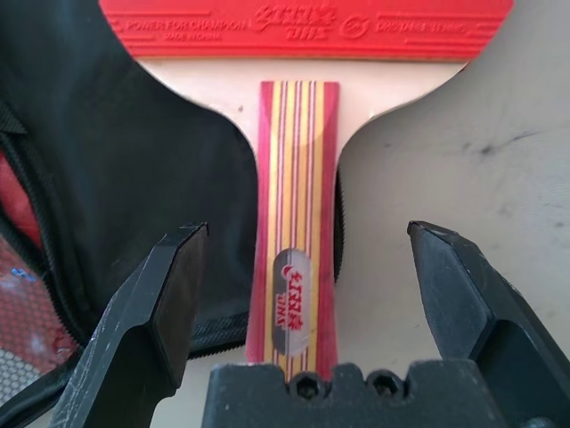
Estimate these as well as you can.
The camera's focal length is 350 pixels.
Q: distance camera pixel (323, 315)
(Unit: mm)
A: 112
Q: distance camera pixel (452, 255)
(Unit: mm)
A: 96
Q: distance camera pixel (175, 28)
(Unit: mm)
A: 115
